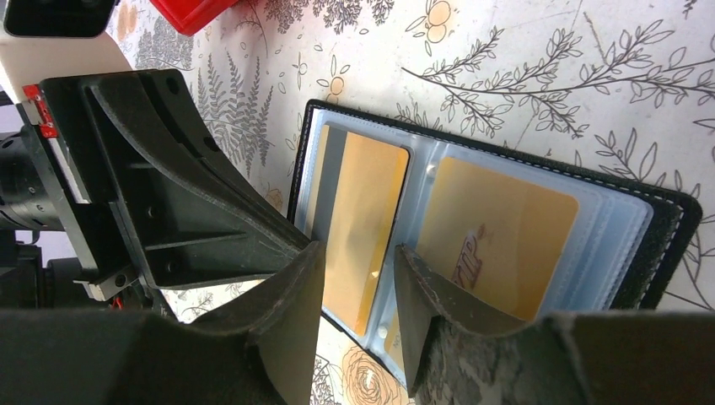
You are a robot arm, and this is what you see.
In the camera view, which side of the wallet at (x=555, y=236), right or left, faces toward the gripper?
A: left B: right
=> A: left
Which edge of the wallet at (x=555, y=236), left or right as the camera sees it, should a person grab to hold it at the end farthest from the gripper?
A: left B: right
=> B: right
